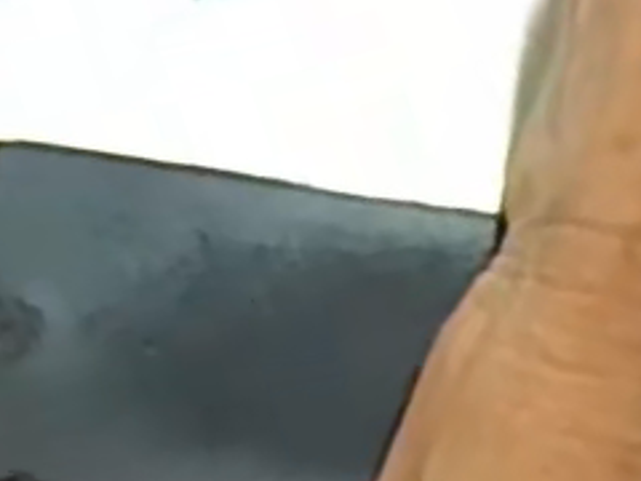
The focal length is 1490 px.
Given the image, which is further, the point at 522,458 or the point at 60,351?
the point at 60,351

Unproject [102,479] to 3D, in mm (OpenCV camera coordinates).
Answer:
(-33, 37, 229)

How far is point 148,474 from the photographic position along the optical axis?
229 millimetres

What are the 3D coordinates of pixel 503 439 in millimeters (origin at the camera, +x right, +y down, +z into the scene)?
(24, 26, 200)

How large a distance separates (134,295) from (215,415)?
22 mm

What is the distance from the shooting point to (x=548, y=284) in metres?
0.207

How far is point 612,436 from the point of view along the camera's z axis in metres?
0.193

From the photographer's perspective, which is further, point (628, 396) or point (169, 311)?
point (169, 311)

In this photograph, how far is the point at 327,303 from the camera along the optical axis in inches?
9.36

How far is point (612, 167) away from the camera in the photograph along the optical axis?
201 mm

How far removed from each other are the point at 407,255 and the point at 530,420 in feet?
0.162

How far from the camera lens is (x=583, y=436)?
194mm

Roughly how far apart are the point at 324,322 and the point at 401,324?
0.013 metres

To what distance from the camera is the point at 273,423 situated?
23.3cm

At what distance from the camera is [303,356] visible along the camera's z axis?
0.236 meters

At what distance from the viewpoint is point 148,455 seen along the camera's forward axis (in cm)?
22.9

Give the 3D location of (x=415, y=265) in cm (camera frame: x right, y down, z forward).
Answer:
(1.5, 0.4, 24.1)

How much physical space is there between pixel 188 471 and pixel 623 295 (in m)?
0.074
